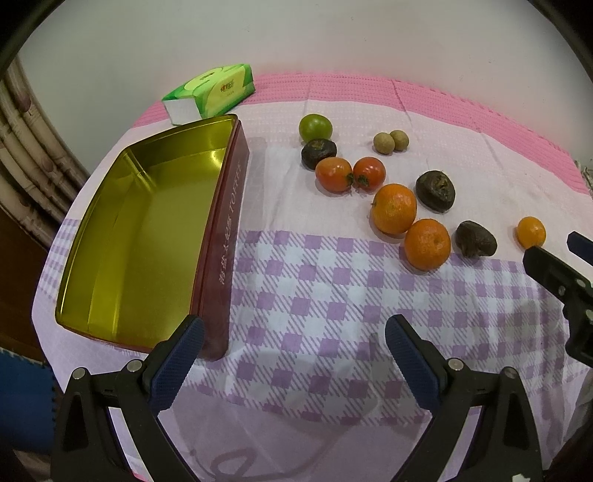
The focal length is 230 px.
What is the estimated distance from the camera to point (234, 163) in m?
0.189

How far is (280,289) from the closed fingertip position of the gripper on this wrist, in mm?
37

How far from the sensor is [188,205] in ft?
0.703

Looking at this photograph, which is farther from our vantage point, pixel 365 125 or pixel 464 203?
pixel 365 125

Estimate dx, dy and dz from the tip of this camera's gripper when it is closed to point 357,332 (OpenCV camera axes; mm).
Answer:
(43, 20, 14)

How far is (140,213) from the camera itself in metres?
0.219

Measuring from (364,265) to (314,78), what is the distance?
1.277 ft

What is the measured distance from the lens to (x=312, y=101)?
296mm

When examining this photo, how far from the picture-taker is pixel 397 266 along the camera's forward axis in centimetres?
16.4

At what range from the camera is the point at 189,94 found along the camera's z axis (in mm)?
244

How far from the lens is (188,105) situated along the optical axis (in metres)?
0.262

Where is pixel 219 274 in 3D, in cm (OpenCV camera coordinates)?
(-5.1, 1.5, 14.8)

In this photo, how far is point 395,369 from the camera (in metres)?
0.129

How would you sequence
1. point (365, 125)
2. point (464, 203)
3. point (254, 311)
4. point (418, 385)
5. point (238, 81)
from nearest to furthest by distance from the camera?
point (418, 385)
point (254, 311)
point (464, 203)
point (365, 125)
point (238, 81)

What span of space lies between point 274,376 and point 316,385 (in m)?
0.029

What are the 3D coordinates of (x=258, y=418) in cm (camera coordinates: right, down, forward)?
(-2.4, 11.1, 12.2)

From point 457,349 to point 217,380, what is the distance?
0.580ft

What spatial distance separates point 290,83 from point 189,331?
43.7 cm

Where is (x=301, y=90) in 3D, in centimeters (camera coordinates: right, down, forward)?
(1.2, -28.0, 32.4)

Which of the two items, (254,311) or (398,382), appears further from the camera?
(254,311)

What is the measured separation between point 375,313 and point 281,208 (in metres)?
0.118

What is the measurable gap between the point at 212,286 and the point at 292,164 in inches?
6.04

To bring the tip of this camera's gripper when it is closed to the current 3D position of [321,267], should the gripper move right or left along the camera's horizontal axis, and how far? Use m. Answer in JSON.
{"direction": "right", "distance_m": 0.020}

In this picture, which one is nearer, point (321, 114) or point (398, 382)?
point (398, 382)

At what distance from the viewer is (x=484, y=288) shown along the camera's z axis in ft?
0.476

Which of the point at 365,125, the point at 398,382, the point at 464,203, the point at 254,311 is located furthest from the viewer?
the point at 365,125

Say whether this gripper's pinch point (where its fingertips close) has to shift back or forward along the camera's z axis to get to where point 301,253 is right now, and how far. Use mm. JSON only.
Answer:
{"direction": "forward", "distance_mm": 47}
